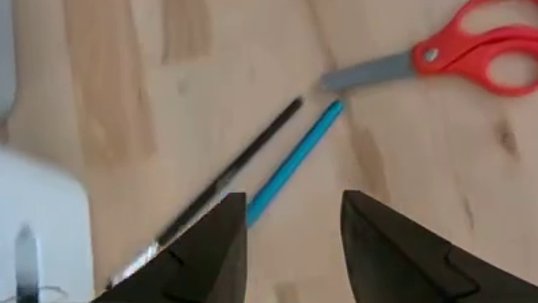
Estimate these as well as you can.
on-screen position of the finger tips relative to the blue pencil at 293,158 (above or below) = below
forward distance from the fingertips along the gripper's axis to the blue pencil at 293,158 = 112 mm
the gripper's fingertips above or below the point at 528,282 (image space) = above
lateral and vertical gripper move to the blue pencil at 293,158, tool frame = 7 mm to the right, 30 mm down
